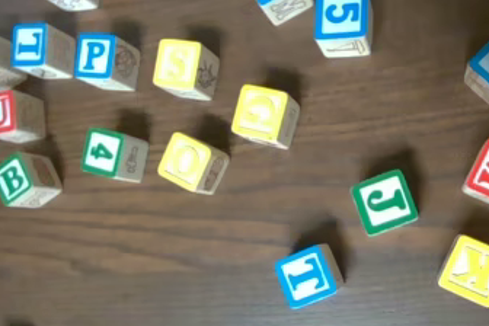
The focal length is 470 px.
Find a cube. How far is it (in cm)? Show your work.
Position in the image: (188, 61)
Opposite edges: (156, 64), (217, 74)
Apparent size = √((217 − 156)² + (74 − 64)²) = 62 px
Real size ≈ 4.0 cm
Distance from the camera = focal length × real size / apparent size = 470 × 4.0 / 62 = 30.3 cm
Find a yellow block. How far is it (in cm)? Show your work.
Position in the image: (479, 265)
Opposite edges: (464, 297), (488, 244)
Apparent size = √((488 − 464)² + (297 − 244)²) = 58 px
Real size ≈ 3.1 cm
Distance from the camera = focal length × real size / apparent size = 470 × 3.1 / 58 = 25.1 cm
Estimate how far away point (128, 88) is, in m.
0.34
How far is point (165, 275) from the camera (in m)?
0.34
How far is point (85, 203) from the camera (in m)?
0.35
